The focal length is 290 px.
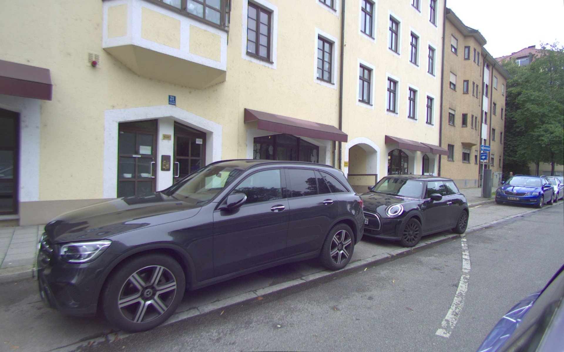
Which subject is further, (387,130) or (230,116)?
(387,130)

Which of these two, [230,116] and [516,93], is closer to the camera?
[230,116]

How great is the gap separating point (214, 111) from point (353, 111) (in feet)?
24.9

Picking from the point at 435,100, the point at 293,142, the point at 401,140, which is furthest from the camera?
the point at 435,100

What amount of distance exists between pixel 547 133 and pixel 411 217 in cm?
3430

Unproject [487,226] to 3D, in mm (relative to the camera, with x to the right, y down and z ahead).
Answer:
(6005, 1487, 8353)

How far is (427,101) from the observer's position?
19773 millimetres

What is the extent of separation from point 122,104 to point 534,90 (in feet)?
135

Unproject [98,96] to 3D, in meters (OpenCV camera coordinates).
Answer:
(-4.28, -1.76, 6.96)

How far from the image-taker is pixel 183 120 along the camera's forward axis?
8497 millimetres

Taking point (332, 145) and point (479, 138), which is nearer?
point (332, 145)

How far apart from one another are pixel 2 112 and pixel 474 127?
29724 millimetres

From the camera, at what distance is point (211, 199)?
3363 millimetres

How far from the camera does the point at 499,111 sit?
3282 cm

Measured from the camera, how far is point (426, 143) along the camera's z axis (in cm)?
1902

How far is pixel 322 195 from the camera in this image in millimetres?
4342

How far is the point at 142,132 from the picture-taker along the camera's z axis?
8003 millimetres

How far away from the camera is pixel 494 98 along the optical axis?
103 ft

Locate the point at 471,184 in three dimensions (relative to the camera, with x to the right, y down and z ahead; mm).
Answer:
(17562, 1021, 26474)

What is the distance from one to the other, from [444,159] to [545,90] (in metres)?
25.9

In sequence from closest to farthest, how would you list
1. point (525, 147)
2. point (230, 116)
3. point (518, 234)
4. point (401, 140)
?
point (518, 234)
point (230, 116)
point (401, 140)
point (525, 147)

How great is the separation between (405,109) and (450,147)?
7988 millimetres

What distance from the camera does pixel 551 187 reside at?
14.1 metres
